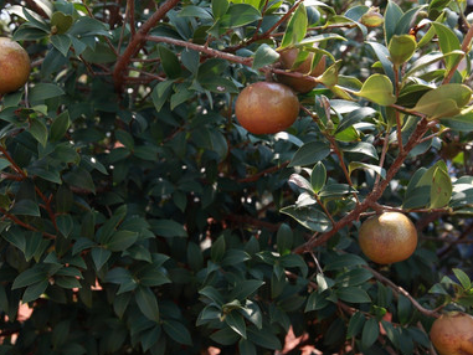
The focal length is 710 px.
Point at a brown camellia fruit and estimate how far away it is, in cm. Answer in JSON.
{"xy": [266, 107], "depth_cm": 81.2}
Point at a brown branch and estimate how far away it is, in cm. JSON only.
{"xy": [371, 194], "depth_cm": 83.7}
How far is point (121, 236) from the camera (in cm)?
96.5
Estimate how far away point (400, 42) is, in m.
0.711
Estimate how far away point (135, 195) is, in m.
1.229
